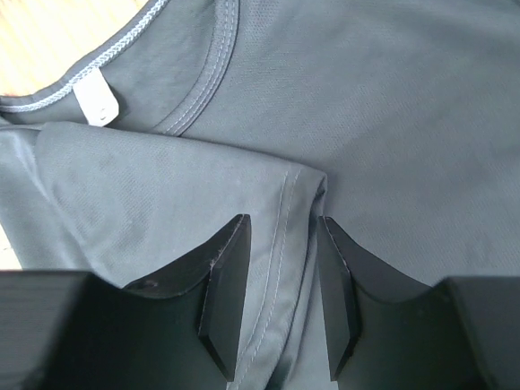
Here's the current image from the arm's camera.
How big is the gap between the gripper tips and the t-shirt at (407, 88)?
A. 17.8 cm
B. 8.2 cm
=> B.
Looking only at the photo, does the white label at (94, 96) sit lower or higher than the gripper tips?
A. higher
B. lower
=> A.
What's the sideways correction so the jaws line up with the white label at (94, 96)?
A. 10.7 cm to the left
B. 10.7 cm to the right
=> A.
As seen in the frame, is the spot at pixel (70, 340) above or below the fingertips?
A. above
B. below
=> B.
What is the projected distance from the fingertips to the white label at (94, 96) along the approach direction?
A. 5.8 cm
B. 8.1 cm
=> B.
